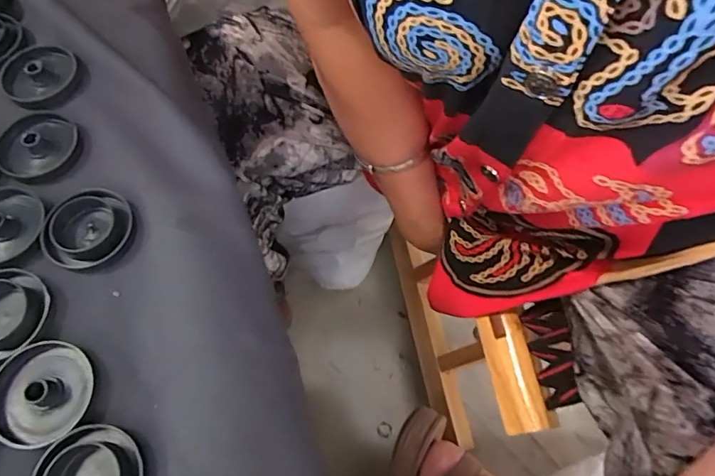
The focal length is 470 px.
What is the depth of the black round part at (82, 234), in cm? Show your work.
Endpoints: (43, 230), (133, 230)
Actual span: about 3.4 cm
Span in the image = 133 - 43 = 90 px
Distance from the camera = focal length * actual span / span in the image = 470 * 3.4 / 90 = 17.8 cm
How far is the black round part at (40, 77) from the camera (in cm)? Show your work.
Endpoints: (0, 76), (82, 76)
Actual span: about 3.7 cm
Span in the image = 82 - 0 = 82 px
Distance from the camera = focal length * actual span / span in the image = 470 * 3.7 / 82 = 21.2 cm
